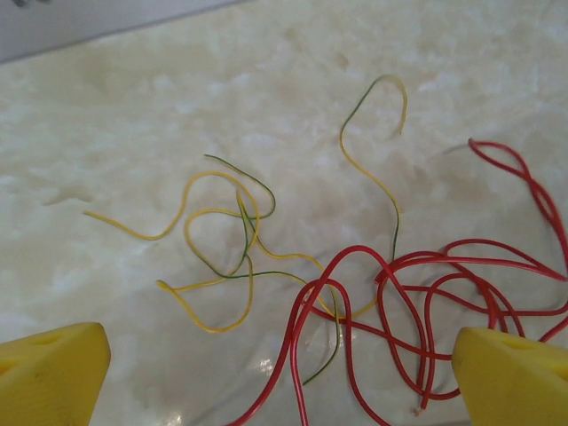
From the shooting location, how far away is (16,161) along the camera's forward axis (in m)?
0.222

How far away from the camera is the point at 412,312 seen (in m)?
0.228

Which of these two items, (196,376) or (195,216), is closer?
(196,376)

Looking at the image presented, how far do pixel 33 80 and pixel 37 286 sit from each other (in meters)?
0.144

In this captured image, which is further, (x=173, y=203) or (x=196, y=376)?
(x=173, y=203)

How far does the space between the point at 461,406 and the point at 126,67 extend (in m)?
0.322

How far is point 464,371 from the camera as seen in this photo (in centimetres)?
9.0

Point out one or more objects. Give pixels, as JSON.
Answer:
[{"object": "thin yellow cables", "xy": [232, 244]}]

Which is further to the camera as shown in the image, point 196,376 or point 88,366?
point 196,376

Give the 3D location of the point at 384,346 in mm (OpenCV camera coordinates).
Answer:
(67, 82, 219)

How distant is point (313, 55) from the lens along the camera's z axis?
0.282 meters

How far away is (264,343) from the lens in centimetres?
20.9

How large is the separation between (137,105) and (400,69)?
212mm

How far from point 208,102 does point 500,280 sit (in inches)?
9.65

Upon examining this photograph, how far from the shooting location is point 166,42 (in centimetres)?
26.6

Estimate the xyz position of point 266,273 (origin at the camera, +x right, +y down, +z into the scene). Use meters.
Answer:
(-0.007, 0.037, 0.222)

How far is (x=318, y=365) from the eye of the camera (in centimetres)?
21.0

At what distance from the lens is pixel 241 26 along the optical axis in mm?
281
